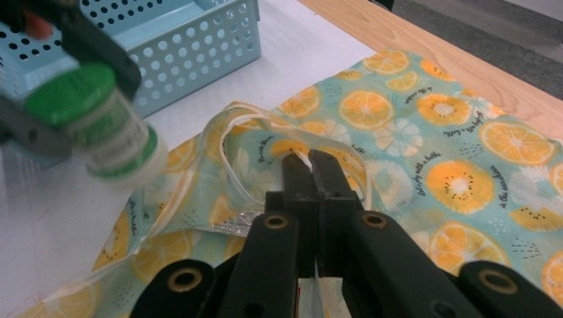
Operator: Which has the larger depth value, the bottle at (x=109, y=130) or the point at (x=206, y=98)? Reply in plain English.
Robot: The point at (x=206, y=98) is more distant.
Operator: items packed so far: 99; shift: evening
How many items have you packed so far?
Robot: I have packed 99 items so far.
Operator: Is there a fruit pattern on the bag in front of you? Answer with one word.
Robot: Yes
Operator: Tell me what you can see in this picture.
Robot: A black gripper is over a teal bag printed with orange slices, while another gripper at the left is by a small green-capped container, with a blue perforated basket behind.
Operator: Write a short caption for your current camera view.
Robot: Robot grippers at work around a citrus-print bag on a table.
